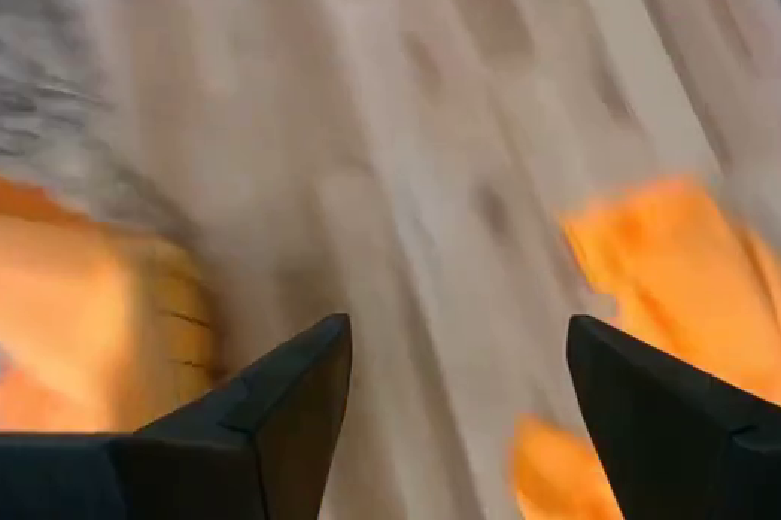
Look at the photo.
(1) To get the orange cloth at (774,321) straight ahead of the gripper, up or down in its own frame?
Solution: down
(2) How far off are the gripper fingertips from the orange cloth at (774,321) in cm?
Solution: 24.4
